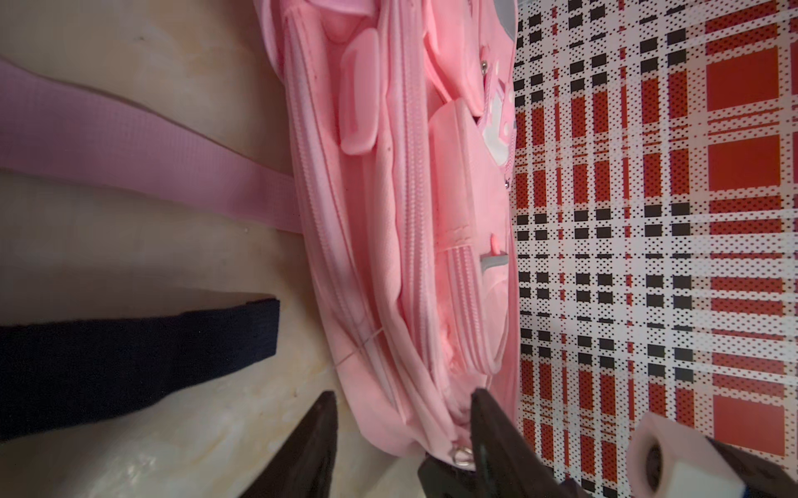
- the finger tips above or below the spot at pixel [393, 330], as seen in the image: below
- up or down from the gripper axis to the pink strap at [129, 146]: up
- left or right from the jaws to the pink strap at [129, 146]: left
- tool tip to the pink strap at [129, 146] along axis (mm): 31
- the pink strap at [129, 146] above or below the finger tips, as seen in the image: above
